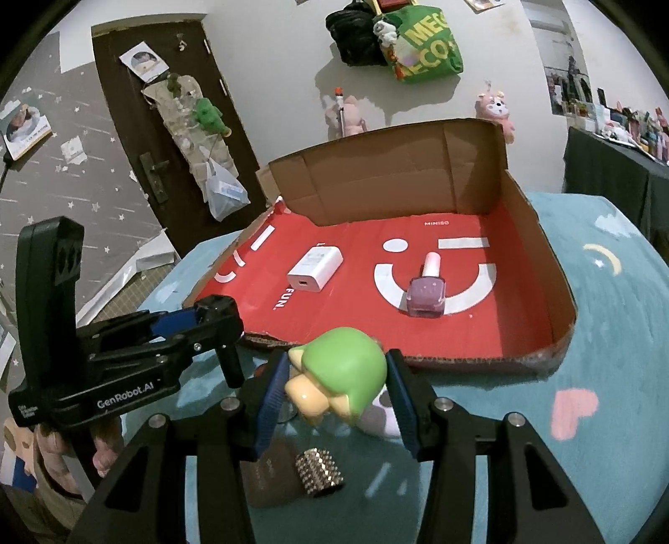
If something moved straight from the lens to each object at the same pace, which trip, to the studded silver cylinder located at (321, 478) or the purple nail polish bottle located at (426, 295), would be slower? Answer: the purple nail polish bottle
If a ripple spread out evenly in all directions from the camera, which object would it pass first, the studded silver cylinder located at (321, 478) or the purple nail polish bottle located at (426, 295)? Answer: the studded silver cylinder
